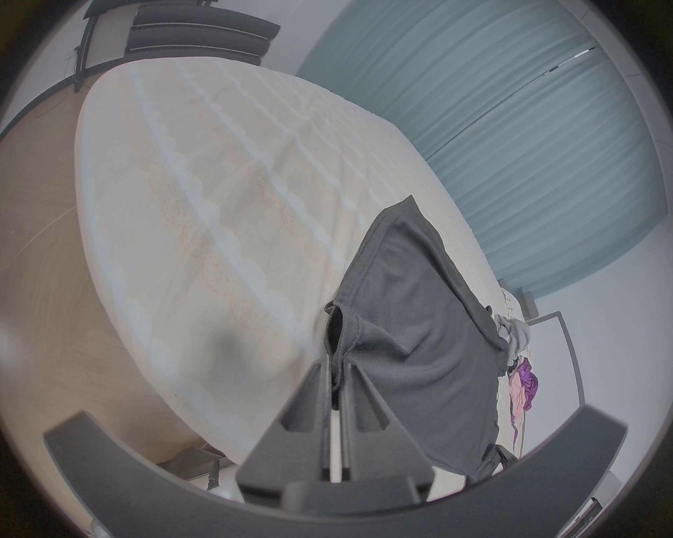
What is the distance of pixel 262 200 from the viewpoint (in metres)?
0.143

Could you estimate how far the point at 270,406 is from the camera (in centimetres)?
9.0

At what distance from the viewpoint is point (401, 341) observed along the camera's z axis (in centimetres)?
17.0

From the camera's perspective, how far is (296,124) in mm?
228

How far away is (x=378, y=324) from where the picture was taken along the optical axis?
0.160 meters

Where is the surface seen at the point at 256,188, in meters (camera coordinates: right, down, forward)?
(-0.069, -0.070, 0.143)

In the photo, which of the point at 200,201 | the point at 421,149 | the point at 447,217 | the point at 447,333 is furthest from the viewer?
the point at 421,149

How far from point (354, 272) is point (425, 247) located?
175 mm

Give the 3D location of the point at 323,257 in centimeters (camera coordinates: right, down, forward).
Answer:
(-1.1, -1.0, 16.0)

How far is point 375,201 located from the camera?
0.268m

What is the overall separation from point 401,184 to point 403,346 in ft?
1.216

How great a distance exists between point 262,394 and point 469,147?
1755 mm

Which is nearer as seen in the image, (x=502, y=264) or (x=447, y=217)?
(x=447, y=217)

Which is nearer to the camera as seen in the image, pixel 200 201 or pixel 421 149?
pixel 200 201

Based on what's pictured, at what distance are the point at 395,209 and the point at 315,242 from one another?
0.182m

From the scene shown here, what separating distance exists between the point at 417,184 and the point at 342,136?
316mm

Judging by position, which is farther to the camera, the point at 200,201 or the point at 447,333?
the point at 447,333

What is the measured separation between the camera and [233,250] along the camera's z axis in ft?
0.375

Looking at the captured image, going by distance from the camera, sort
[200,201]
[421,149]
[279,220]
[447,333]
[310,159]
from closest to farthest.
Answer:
[200,201] < [279,220] < [310,159] < [447,333] < [421,149]

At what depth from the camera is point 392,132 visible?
0.754 m

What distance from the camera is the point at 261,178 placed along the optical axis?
0.150 meters

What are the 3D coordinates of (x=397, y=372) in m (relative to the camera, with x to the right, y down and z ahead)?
(0.058, 0.098, 0.152)

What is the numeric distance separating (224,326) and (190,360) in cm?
2.8
